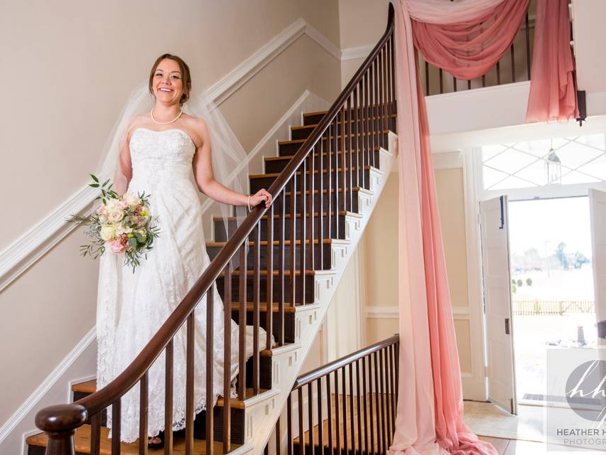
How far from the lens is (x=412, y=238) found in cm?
378

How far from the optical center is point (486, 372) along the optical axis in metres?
5.71

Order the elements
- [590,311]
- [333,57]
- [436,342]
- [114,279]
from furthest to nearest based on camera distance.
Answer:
[590,311] → [333,57] → [436,342] → [114,279]

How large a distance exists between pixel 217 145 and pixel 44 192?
0.96 m

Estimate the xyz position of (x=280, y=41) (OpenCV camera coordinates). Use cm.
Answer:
(-22, -180, 509)

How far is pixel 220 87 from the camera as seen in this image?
4.20 m

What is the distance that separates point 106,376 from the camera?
2.30m

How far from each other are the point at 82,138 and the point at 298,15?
3.28 metres

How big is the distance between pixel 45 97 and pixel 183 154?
0.98m

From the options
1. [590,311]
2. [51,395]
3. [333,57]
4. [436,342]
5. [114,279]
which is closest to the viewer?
[114,279]

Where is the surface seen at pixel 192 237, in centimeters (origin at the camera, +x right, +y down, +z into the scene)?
(-50, 5, 242)

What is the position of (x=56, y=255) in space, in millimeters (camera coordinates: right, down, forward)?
(-1331, 151, 2857)

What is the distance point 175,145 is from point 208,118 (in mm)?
373

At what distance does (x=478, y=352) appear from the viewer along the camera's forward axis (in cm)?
574

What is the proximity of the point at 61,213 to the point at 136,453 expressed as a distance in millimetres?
1422

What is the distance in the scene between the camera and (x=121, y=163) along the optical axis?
8.43 feet

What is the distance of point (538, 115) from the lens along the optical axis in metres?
4.06

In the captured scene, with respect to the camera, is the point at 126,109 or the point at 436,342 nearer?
the point at 126,109

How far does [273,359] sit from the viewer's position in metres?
2.42

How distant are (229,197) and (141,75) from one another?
1.47 meters

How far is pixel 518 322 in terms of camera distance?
961 centimetres

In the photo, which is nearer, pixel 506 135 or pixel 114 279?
pixel 114 279

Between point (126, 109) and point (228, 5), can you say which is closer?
point (126, 109)
